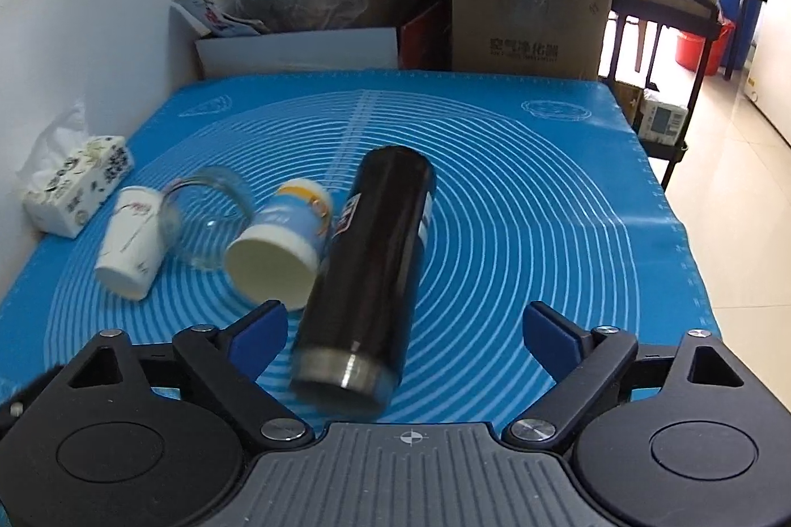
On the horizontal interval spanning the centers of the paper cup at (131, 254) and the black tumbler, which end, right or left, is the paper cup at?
left

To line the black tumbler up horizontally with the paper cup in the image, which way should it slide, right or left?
left

